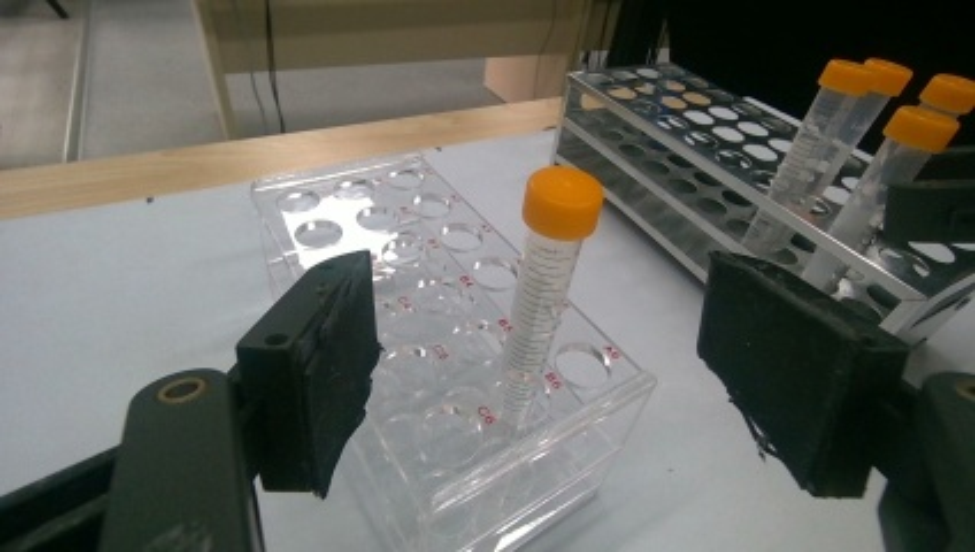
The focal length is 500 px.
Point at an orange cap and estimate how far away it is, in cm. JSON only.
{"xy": [564, 192], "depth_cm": 13.1}
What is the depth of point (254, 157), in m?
0.395
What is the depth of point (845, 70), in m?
0.229
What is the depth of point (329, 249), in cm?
18.5
